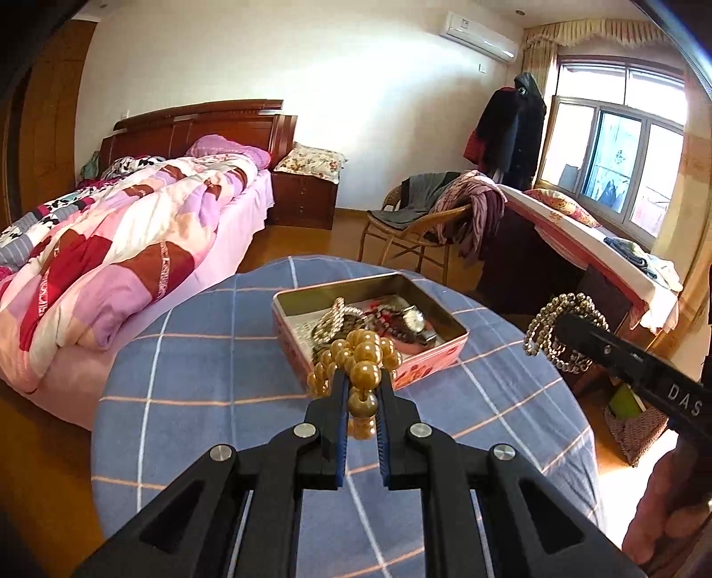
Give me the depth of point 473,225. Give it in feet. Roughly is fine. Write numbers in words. Four feet.
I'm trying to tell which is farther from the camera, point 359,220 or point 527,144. Point 359,220.
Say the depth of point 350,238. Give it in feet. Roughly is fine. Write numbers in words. Seven feet.
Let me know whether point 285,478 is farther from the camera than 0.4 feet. No.
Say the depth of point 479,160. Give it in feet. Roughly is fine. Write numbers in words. Six feet.
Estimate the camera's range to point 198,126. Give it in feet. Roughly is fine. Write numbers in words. Five feet.
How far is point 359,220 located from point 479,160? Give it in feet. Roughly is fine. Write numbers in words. Four feet.
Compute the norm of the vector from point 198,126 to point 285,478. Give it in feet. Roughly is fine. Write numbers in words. Eight feet.
